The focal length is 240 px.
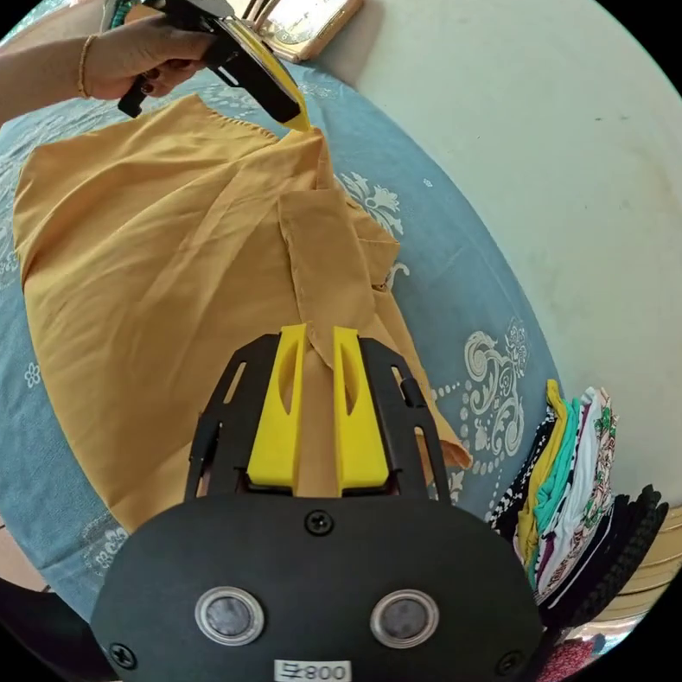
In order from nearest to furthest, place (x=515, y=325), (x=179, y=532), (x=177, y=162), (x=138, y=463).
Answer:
1. (x=179, y=532)
2. (x=138, y=463)
3. (x=177, y=162)
4. (x=515, y=325)

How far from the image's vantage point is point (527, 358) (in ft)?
1.692

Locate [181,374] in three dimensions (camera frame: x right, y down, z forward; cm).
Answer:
(-14.5, 3.2, 19.1)

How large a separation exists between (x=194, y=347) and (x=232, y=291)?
67 mm

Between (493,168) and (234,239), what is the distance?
683 millimetres

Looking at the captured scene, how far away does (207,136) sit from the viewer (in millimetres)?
272

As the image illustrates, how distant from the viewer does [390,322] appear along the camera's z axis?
31.5cm

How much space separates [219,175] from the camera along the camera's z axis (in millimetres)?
247

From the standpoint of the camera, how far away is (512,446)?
0.411m

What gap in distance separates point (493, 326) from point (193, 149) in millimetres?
635

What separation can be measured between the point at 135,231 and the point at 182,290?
0.327 feet

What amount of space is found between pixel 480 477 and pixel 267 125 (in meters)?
0.757

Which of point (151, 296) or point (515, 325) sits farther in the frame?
point (515, 325)

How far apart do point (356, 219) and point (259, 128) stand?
9.93 inches

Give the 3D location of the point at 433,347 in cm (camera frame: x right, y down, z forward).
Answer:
(14.4, 1.1, 36.3)

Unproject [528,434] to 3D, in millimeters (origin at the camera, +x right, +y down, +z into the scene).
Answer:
(447, 219, 454)

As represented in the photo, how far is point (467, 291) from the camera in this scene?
1.454 ft

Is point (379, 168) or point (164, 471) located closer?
point (164, 471)

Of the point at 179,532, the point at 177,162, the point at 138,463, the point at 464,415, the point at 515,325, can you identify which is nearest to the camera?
the point at 179,532

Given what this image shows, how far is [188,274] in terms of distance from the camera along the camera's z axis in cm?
20.9

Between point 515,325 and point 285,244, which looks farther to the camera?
point 515,325

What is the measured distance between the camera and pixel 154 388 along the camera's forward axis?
174 millimetres

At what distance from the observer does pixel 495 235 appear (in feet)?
1.905
